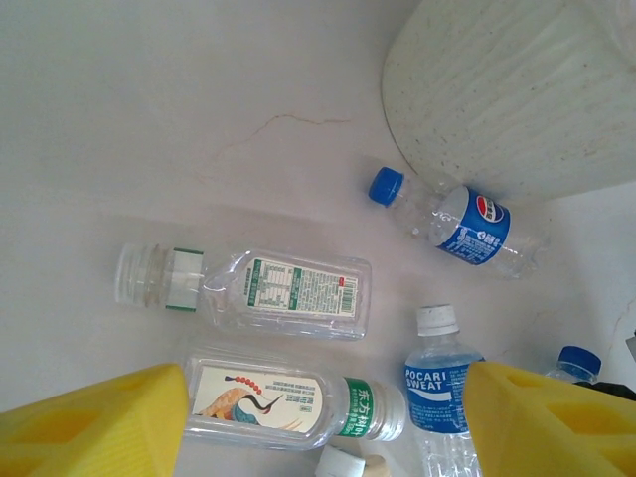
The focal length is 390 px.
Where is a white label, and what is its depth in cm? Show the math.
Pixel: (276, 401)
Edges: (196, 389), (321, 407)
Span in pixels = sqrt((321 - 196)**2 + (407 - 389)**2) = 126 px
Physical span ~ 7.6 cm
Distance = focal length * physical span / span in pixels = 390 * 7.6 / 126 = 23.5 cm
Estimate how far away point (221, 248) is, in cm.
29.1
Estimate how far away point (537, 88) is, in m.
0.228
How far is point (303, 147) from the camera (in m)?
0.330
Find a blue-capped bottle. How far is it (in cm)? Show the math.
Pixel: (462, 223)
Edges: (374, 178), (535, 259)
Span in pixels = sqrt((535 - 374)**2 + (259 - 178)**2) = 180 px
Physical span ~ 14.7 cm
Distance = focal length * physical span / span in pixels = 390 * 14.7 / 180 = 31.9 cm
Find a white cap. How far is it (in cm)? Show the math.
Pixel: (435, 320)
Edges: (418, 322), (455, 318)
Span in pixels = sqrt((455 - 418)**2 + (322 - 318)**2) = 37 px
Physical span ~ 2.8 cm
Distance = focal length * physical span / span in pixels = 390 * 2.8 / 37 = 29.5 cm
